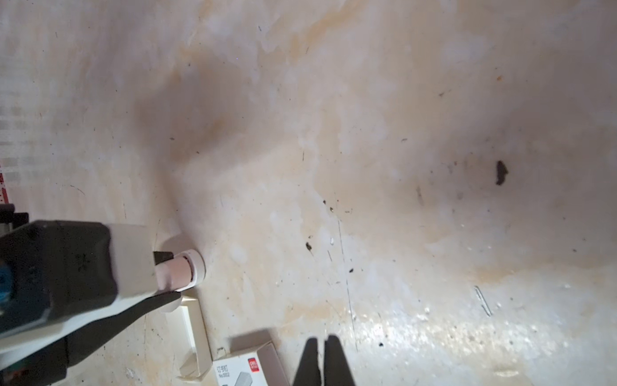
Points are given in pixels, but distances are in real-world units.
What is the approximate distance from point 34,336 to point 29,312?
0.053ft

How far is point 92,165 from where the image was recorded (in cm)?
34.6

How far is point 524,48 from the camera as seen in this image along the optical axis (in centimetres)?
10.4

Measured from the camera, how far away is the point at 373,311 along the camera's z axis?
15.6 cm

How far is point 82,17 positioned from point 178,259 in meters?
0.263

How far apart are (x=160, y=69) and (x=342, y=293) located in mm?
213

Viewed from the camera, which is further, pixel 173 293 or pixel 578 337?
pixel 173 293

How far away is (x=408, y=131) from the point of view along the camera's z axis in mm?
132

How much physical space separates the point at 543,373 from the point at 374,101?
0.412ft

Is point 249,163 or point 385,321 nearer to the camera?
point 385,321

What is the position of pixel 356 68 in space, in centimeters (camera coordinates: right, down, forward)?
(2.4, -5.6, 14.2)

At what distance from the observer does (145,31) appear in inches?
9.63

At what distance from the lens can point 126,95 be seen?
0.278 m

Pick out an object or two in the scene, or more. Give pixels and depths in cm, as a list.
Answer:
- box (251, 372): 20.1 cm
- stapler (176, 275): 22.3 cm

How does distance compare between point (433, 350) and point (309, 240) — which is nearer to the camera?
point (433, 350)

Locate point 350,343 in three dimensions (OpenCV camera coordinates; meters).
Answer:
(0.024, 0.079, 0.169)

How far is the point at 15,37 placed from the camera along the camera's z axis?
44.4 cm

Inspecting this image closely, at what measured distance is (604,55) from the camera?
9.2cm
